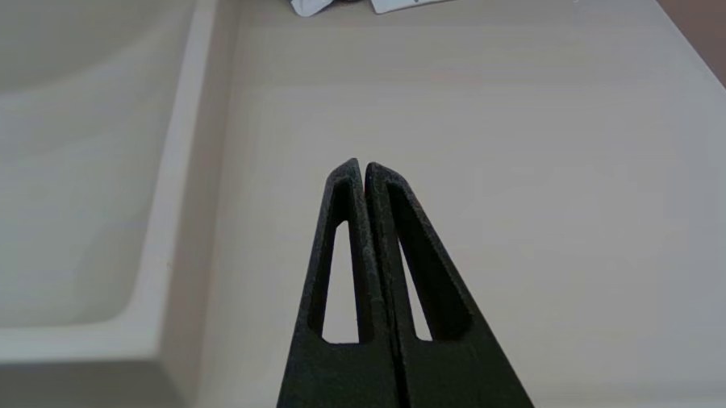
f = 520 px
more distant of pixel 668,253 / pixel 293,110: Pixel 293,110.
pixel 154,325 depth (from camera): 21.0 cm.
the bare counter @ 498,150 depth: 35.2 cm.
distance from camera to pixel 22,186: 37.0 cm.
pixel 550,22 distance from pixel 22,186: 44.5 cm.
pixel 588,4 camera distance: 46.5 cm.
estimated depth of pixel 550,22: 44.5 cm.
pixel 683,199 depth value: 33.5 cm.
